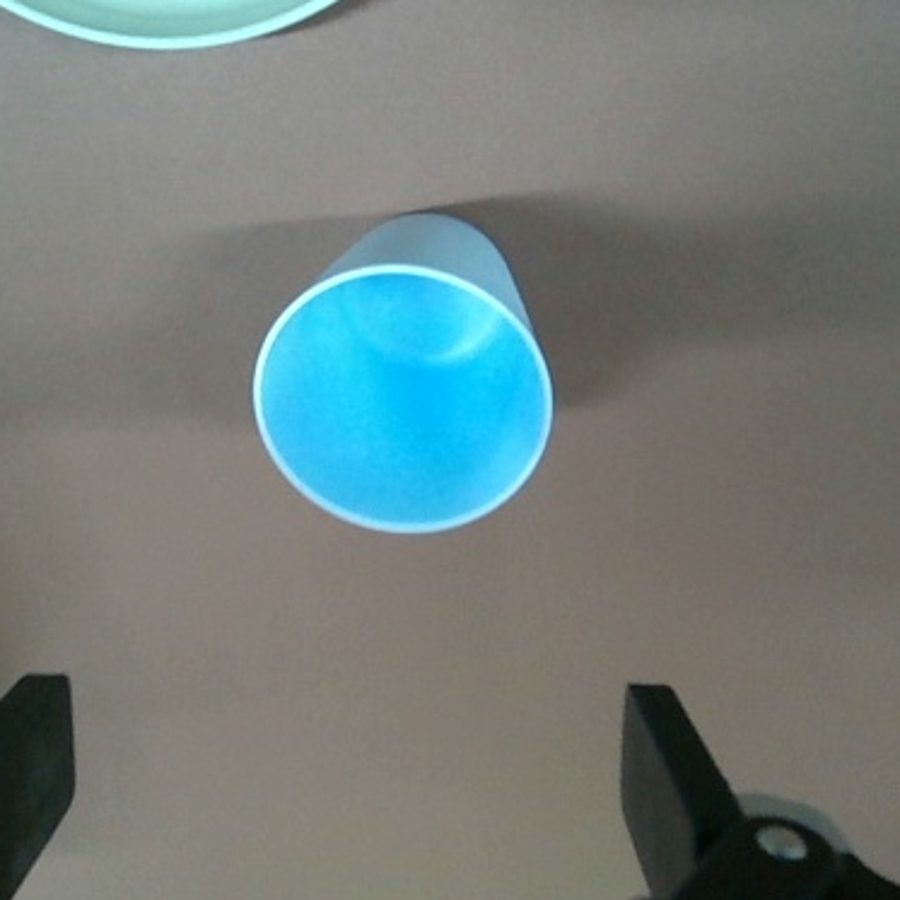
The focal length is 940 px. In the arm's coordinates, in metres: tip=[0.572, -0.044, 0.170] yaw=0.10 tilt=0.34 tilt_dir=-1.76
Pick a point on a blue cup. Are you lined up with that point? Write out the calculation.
Blue cup: pixel (404, 380)
Going straight down, the gripper lands at: (427, 355)
Offset right in the picture ≈ -0.008 m
Offset up in the picture ≈ -0.005 m
Picture right, in the arm's axes = (cos(yaw), sin(yaw)) = (cos(0.10), sin(0.10)) = (0.995, 0.100)
Picture up, in the arm's axes = (-sin(yaw), cos(yaw)) = (-0.100, 0.995)
Move = offset right × picture right + offset up × picture up = -0.008 × (0.995, 0.100) + (-0.005) × (-0.100, 0.995) = (-0.007, -0.006) m
Goal = tip + move = (0.572, -0.044) + (-0.007, -0.006) = (0.565, -0.050) m
Distance to move = √((-0.007)² + (-0.006)²) = 0.009 m
Lined up (within 0.02 m)? 0.009 < 0.02, so yes
